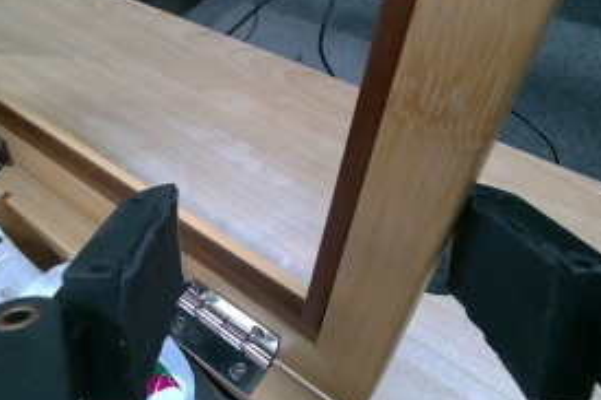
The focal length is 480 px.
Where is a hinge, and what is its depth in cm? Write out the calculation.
Location: (215, 328)
Opposite edges: (205, 361), (240, 310)
Span in pixels = sqrt((240 - 205)^2 + (361 - 310)^2) = 62 px
Actual span: about 1.8 cm
Distance = focal length * actual span / span in pixels = 480 * 1.8 / 62 = 13.9 cm
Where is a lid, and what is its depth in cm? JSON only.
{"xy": [322, 167], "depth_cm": 27.6}
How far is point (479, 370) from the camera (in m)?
0.202
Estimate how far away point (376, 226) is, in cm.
8.4
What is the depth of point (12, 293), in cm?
18.2
